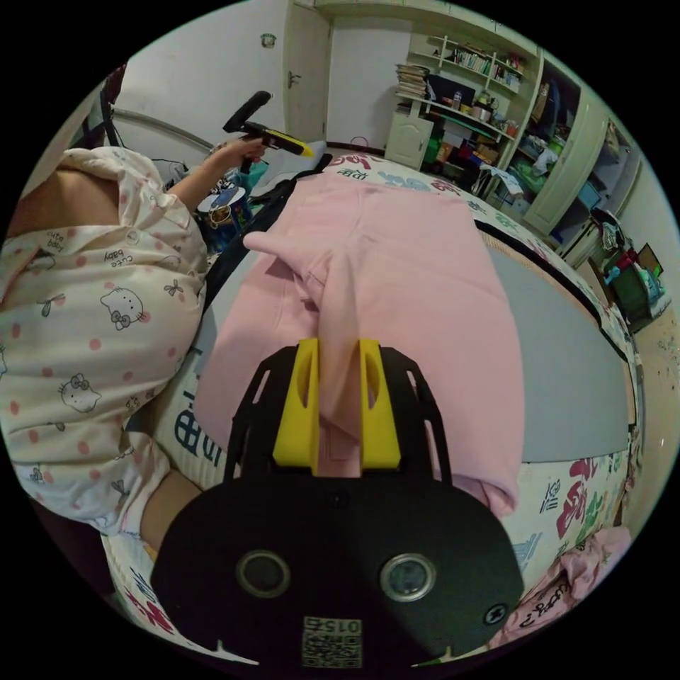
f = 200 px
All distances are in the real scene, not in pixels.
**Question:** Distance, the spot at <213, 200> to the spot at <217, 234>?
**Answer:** 228 mm.

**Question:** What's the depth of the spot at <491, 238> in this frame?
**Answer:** 462 mm.

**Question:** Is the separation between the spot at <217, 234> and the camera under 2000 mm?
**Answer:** Yes.

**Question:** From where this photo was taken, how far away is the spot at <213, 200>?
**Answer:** 866 mm.

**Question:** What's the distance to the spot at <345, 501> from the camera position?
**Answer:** 44 mm.

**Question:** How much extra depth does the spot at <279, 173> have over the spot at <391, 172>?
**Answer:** 138 mm.

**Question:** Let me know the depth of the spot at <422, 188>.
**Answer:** 590 mm.

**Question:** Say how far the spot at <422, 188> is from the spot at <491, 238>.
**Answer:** 336 mm.

